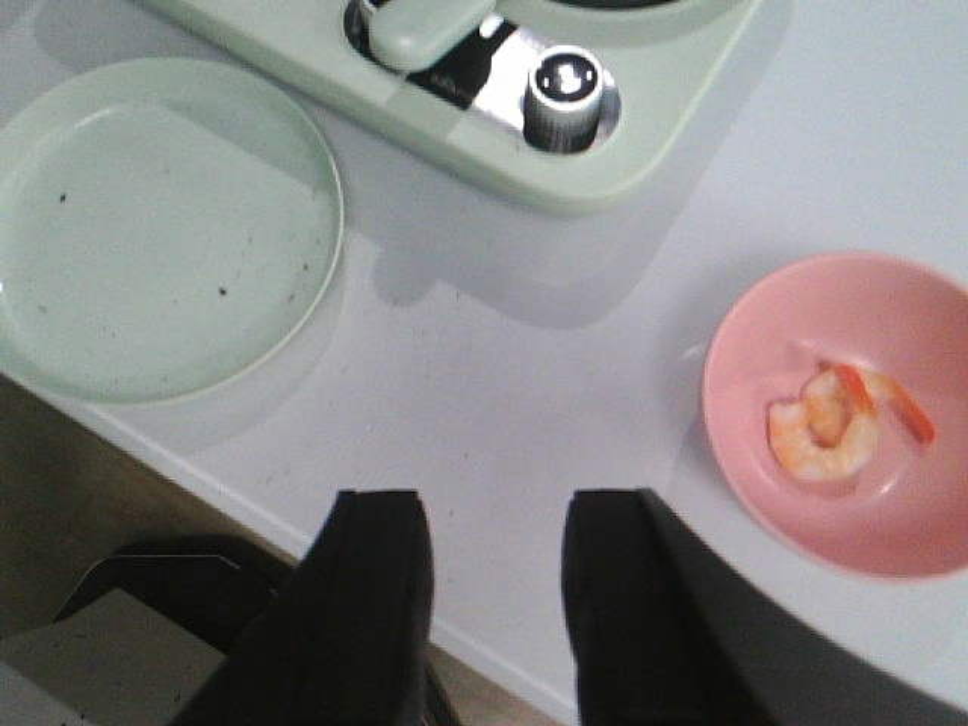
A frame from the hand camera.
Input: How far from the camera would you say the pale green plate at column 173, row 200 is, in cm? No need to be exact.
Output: About 38 cm
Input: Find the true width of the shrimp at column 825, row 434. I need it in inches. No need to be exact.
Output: About 2 in
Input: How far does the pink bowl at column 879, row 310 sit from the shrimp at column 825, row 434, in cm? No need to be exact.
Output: About 6 cm
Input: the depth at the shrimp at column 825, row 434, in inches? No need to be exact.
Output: About 13 in
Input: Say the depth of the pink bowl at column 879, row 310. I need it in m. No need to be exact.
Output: About 0.33 m
